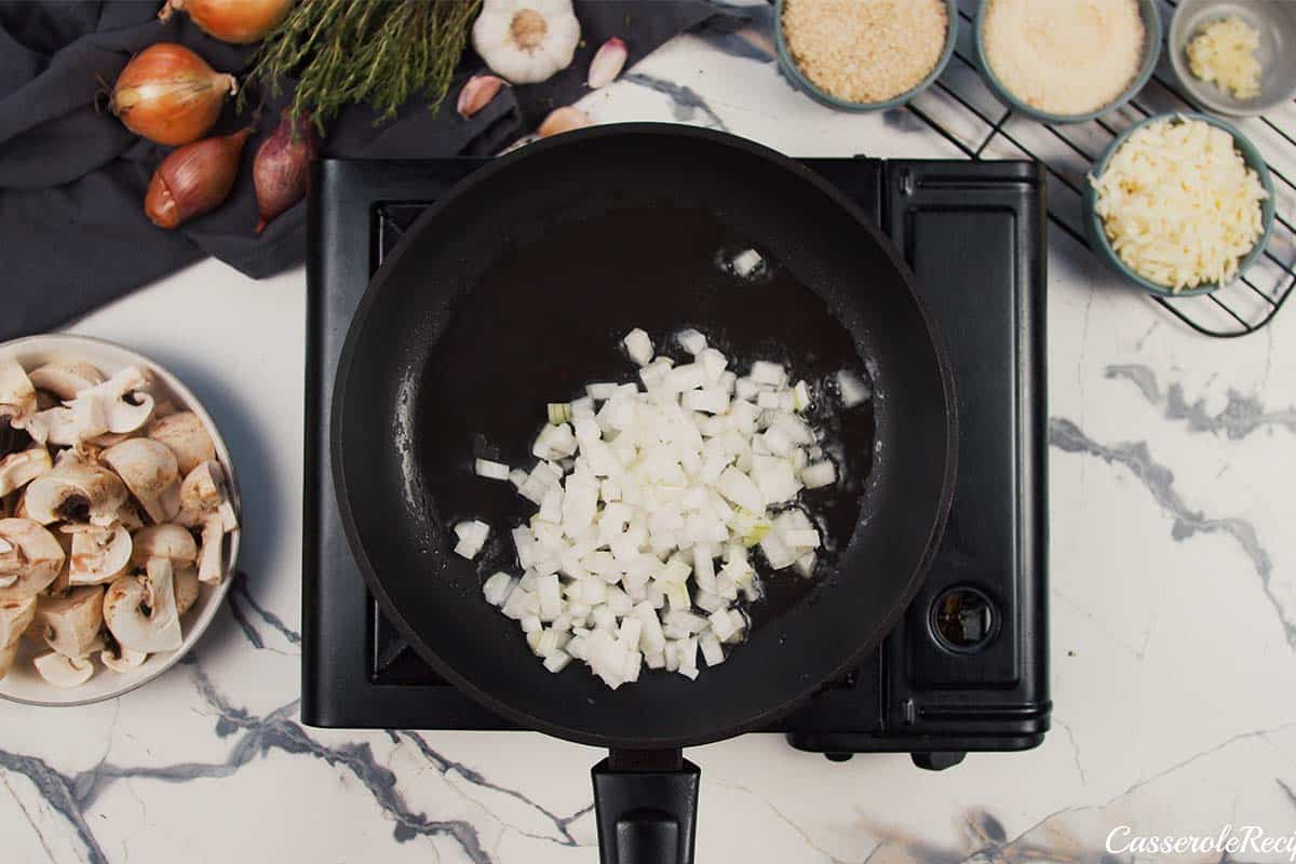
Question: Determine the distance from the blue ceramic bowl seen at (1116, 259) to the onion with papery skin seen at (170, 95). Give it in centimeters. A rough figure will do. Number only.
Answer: 46

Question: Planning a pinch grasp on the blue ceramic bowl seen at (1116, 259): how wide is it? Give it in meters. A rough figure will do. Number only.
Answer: 0.09

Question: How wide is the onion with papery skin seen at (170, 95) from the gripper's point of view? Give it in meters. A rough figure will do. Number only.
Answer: 0.05

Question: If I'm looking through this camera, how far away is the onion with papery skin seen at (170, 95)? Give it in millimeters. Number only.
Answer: 796

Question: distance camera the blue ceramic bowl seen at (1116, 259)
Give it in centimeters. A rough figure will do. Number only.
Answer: 79

